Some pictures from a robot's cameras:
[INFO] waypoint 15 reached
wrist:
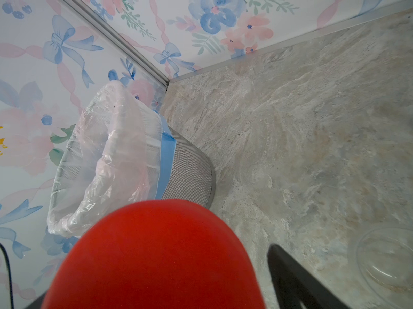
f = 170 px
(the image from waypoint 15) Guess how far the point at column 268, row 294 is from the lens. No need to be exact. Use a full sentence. From the lens, the point at column 268, row 294 is about 31cm away.
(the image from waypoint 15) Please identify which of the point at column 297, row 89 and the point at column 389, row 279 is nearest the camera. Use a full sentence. When the point at column 297, row 89 and the point at column 389, row 279 are compared by distance to the camera, the closer is the point at column 389, row 279.
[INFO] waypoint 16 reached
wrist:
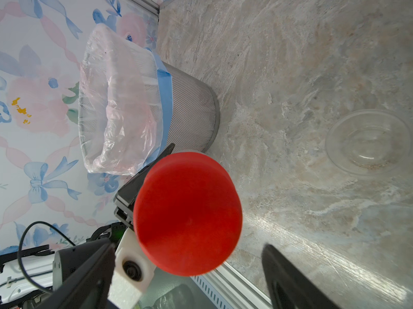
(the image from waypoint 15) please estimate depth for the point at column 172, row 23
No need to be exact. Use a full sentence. Judging by eye, the point at column 172, row 23 is 54cm from the camera.
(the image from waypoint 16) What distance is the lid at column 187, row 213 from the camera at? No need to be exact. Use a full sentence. The estimated depth of the lid at column 187, row 213 from the camera is 9cm.
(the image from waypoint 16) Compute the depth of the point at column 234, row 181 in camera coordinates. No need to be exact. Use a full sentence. Judging by eye, the point at column 234, row 181 is 44cm from the camera.
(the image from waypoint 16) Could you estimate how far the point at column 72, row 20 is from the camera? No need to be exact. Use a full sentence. Seen from the camera, the point at column 72, row 20 lies at a depth of 54cm.
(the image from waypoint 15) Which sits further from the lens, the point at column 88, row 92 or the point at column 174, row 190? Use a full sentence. Between the point at column 174, row 190 and the point at column 88, row 92, the more distant from the lens is the point at column 88, row 92.
